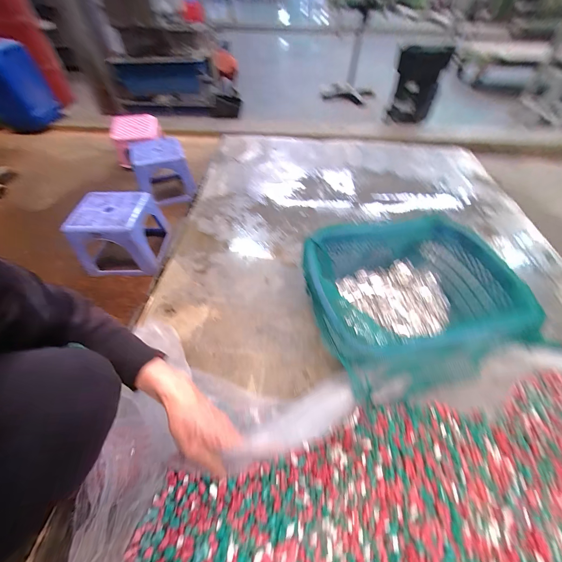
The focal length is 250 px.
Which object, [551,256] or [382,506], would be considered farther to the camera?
[551,256]

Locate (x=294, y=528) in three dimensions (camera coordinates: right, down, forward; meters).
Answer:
(0.022, 0.414, 0.415)

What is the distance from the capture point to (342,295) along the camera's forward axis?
722 mm

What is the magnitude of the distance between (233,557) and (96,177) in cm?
179.5

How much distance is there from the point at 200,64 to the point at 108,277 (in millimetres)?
1782

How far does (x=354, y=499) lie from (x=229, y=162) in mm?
1301

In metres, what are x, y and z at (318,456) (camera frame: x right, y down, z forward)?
(0.073, 0.339, 0.479)

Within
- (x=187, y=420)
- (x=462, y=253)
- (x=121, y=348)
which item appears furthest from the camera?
(x=462, y=253)

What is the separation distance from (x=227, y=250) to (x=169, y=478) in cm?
60.3

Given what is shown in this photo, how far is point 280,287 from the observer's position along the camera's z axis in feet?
2.509

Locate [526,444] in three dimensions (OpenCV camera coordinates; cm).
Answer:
(49.3, 32.9, 49.8)

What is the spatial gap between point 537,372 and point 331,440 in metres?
0.517

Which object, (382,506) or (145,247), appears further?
(145,247)

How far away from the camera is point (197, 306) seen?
2.237ft

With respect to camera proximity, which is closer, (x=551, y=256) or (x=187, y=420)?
(x=187, y=420)

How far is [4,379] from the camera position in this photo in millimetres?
203

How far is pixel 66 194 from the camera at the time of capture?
1.376 m

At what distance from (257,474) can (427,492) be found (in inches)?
11.97

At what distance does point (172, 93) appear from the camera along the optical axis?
2249 mm

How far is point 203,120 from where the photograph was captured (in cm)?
209.5

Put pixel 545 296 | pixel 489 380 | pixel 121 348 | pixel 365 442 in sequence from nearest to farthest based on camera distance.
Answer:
pixel 121 348, pixel 365 442, pixel 489 380, pixel 545 296

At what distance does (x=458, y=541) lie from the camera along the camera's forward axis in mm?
394

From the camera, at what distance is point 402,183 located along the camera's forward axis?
1.295m
